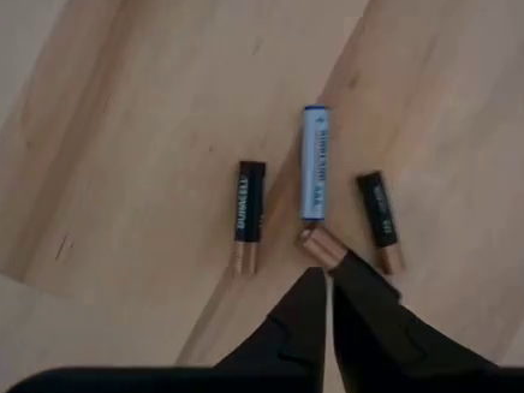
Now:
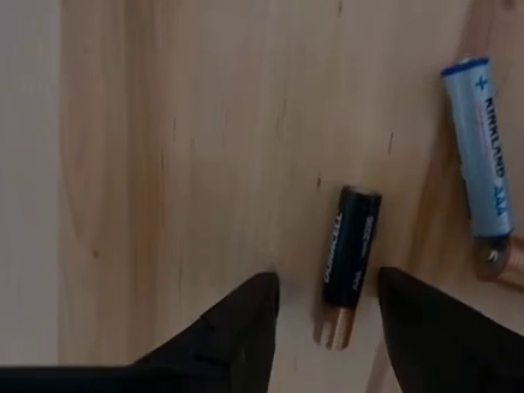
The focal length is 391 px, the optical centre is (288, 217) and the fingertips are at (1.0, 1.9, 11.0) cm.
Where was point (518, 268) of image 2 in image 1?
[317, 242]
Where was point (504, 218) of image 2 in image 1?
[318, 207]
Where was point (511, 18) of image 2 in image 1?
[351, 95]
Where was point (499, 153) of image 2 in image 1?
[323, 165]
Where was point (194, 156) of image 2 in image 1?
[131, 109]
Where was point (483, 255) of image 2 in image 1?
[301, 232]
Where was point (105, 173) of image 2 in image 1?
[62, 90]
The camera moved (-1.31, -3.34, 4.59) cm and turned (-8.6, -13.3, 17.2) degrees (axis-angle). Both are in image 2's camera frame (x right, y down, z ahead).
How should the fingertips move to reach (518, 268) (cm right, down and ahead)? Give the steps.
Same point in image 1: (317, 242)
Lens distortion: small
Without the rotation = (317, 242) rotated by (8.6, 13.3, -17.2) degrees = (408, 159)
Parallax in x = 408 - 518 = -110 px
Pixels from centre = 408 - 288 = 120 px
Depth = (focal length * move right - pixels from centre * move ahead) / parallax = (391 * (-1.31) - 120 * 4.59) / (-110) = (-512.21 - 550.8) / (-110) = -1063.01 / (-110) = 9.7 cm
Right of the camera = (x - centre x) * depth / focal length = (518 - 288) * 9.7 / 391 = 5.7 cm
Down from the camera = (y - centre y) * depth / focal length = (268 - 217) * 9.7 / 391 = 1.3 cm
Offset = (right, down, depth) - fingertips = (5.7, 1.3, 9.7) - (1.0, 1.9, 11.0) = (4.7, -0.6, -1.3) cm
Would the fingertips close on that exact spot? maybe
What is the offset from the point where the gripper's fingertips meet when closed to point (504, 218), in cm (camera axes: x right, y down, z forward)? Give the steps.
Same point in image 1: (318, 207)
Lens distortion: small
Without the rotation = (318, 207) rotated by (8.6, 13.3, -17.2) degrees = (399, 123)
Parallax in x = 399 - 504 = -105 px
Pixels from centre = 399 - 288 = 111 px
Depth = (focal length * move right - pixels from centre * move ahead) / parallax = (391 * (-1.31) - 111 * 4.59) / (-105) = (-512.21 - 509.49) / (-105) = -1021.7 / (-105) = 9.7 cm
Right of the camera = (x - centre x) * depth / focal length = (504 - 288) * 9.7 / 391 = 5.4 cm
Down from the camera = (y - centre y) * depth / focal length = (218 - 217) * 9.7 / 391 = 0.0 cm
Offset = (right, down, depth) - fingertips = (5.4, 0.0, 9.7) - (1.0, 1.9, 11.0) = (4.4, -1.9, -1.3) cm
Would the fingertips close on that exact spot? no
